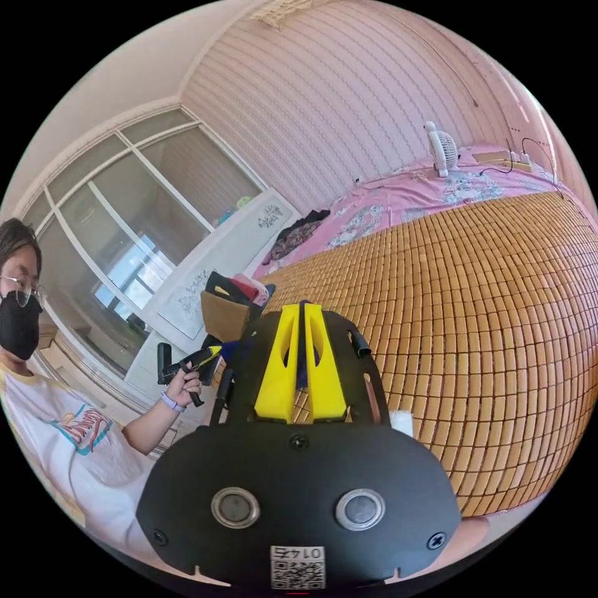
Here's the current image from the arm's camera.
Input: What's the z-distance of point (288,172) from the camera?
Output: 1.56 m
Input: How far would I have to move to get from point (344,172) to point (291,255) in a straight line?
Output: 1.07 m
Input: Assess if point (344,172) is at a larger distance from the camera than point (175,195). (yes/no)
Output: yes
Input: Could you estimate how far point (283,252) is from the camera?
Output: 1.32 m
